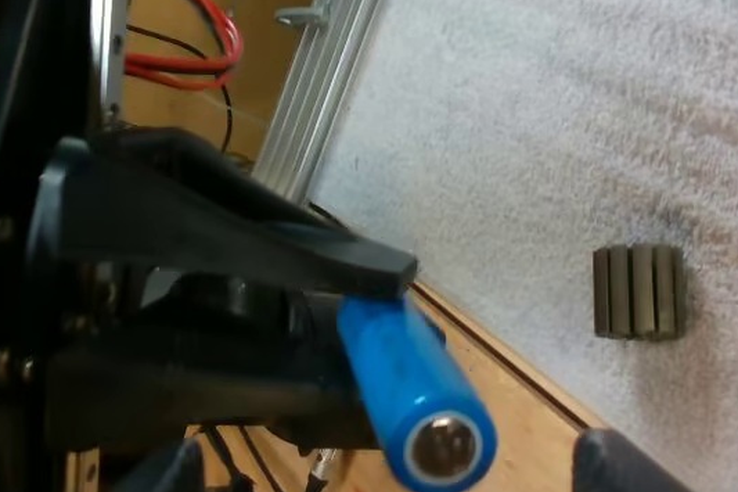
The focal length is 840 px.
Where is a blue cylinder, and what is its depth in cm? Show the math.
Location: (434, 426)
Edge pixels: (367, 410), (461, 371)
Apparent size = sqrt((461 - 367)**2 + (410 - 371)**2) = 102 px
True size ~ 1.7 cm
Distance = focal length * true size / apparent size = 840 * 1.7 / 102 = 14.0 cm
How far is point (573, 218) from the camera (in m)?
0.46
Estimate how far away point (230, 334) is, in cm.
19.7
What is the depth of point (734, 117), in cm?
39.3
